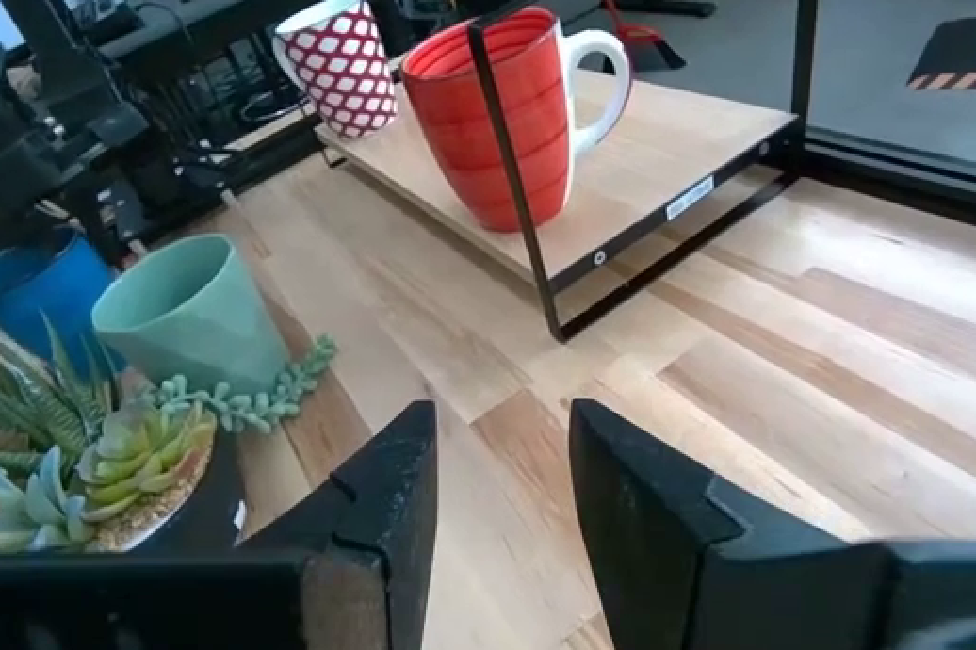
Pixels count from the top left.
In standard image pixel coordinates, would the check x(the red mug @ 537,55) < x(the pale teal mug @ 181,319) pass? no
If objects in the photo were listed from top to bottom, which of the pale teal mug @ 181,319 or the red mug @ 537,55 would come earlier? the red mug
Dragging the mouse pointer from the pale teal mug @ 181,319 to the red mug @ 537,55 in this image, which way would it move, left or right? right
If the gripper ignored the item closer to the image's bottom edge, which of the red mug @ 537,55 or the pale teal mug @ 181,319 would it pick? the red mug
